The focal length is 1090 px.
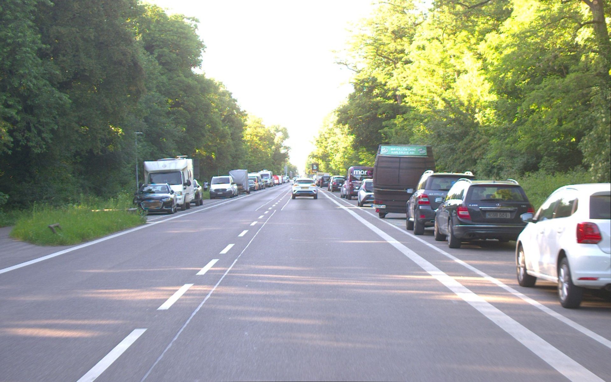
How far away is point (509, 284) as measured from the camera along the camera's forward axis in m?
15.6

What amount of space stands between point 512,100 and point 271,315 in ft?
145

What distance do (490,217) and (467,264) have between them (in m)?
3.47

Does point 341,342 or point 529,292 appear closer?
point 341,342

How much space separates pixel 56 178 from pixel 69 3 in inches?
349

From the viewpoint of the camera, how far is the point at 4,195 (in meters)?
43.4

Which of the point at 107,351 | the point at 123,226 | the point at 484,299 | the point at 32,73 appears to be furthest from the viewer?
the point at 32,73

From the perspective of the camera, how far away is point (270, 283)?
15.4 metres

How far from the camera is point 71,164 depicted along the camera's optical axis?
5849cm

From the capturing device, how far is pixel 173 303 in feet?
42.2

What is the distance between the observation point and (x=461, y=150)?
223 ft

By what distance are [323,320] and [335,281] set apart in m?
4.30

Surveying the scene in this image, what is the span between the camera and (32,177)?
168ft

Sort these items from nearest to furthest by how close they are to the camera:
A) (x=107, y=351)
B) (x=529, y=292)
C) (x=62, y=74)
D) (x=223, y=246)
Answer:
(x=107, y=351), (x=529, y=292), (x=223, y=246), (x=62, y=74)

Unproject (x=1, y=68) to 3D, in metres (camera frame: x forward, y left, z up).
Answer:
(44.41, 12.28, 4.80)

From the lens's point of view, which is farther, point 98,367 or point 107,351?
point 107,351

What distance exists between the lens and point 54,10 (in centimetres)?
4824

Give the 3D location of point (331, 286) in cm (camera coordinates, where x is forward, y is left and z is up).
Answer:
(1503, -39, -136)

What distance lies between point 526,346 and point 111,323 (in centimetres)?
425

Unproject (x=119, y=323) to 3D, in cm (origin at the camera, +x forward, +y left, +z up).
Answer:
(1132, 191, -141)

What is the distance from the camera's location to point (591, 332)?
1082 cm

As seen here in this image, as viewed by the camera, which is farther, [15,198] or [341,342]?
[15,198]

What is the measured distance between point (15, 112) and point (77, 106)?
6.21 m
